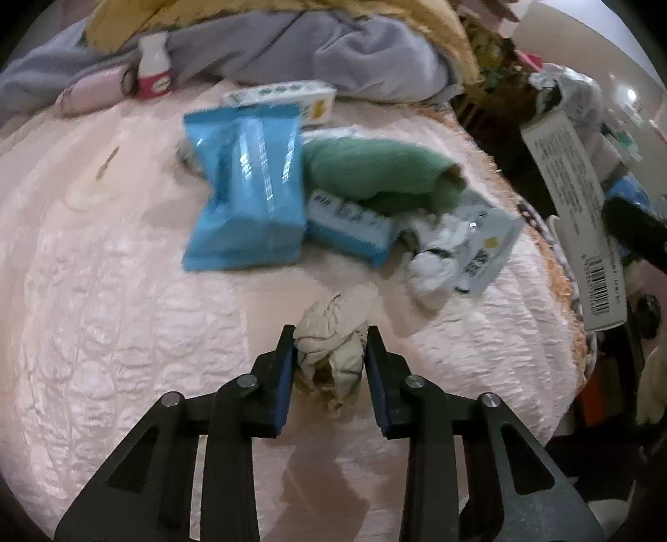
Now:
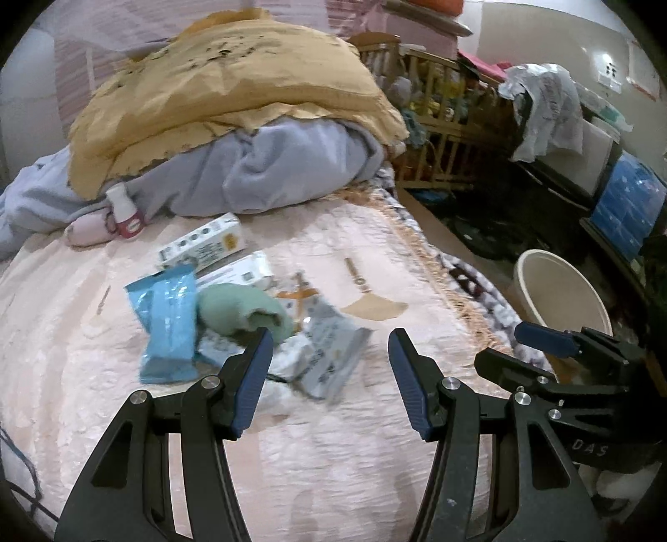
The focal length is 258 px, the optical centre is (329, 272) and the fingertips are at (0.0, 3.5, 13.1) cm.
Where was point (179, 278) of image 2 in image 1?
[277, 120]
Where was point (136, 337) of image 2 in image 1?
[169, 205]
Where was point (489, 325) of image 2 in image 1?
[554, 258]
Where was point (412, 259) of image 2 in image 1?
[491, 183]
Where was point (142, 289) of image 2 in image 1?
[214, 123]
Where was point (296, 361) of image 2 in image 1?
[464, 241]
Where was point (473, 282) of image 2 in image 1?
[534, 220]
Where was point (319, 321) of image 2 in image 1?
[460, 207]
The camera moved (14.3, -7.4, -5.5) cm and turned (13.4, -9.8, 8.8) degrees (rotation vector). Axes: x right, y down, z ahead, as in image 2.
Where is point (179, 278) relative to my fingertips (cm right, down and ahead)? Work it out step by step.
Match in image 1: (277, 120)
Lens distortion: too large to triangulate
Depth by eye: about 24.3 cm
Right of the camera: about -16.1 cm
Down from the camera: about 0.6 cm
Offset = (right, down, depth) - fingertips = (-16.1, 0.6, 24.3) - (0.0, 3.5, 13.1) = (-16.1, -2.9, 11.2) cm
Between the fingers? no
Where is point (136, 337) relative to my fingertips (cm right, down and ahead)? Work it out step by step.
Match in image 1: (169, 205)
Lens distortion: too large to triangulate
Depth by eye: about 24.4 cm
Right of the camera: about -23.7 cm
Down from the camera: about 8.0 cm
Offset = (right, down, depth) - fingertips = (-23.7, 8.0, 24.4) - (0.0, 3.5, 13.1) = (-23.7, 4.5, 11.3) cm
Between the fingers? no
